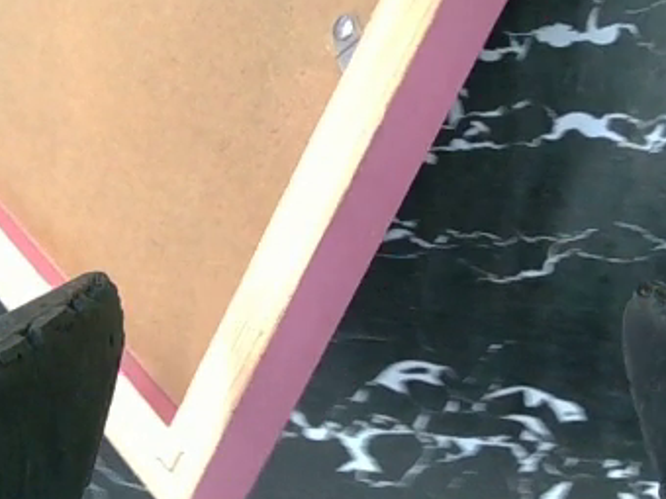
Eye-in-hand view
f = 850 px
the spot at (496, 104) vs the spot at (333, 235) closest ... the spot at (333, 235)
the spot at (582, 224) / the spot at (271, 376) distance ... 0.151m
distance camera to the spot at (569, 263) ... 0.308m
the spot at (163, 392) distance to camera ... 0.227m
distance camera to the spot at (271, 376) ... 0.206m
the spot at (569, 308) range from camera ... 0.310m
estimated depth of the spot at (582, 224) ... 0.305m
